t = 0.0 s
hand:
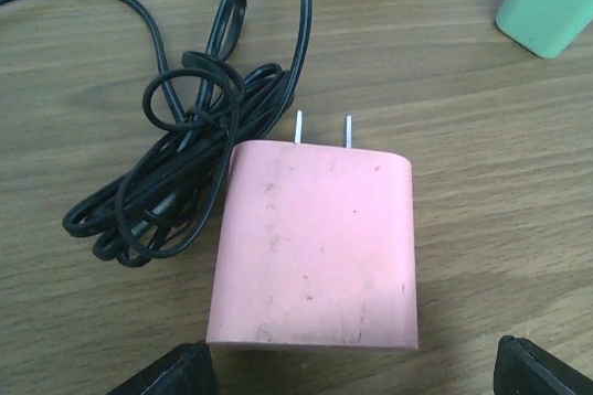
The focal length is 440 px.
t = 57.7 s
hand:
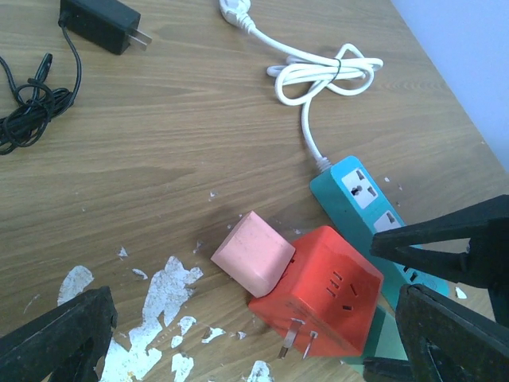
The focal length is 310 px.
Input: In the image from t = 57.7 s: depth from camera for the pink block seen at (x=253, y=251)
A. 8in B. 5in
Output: A
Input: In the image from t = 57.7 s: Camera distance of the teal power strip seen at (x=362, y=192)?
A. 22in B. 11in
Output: B
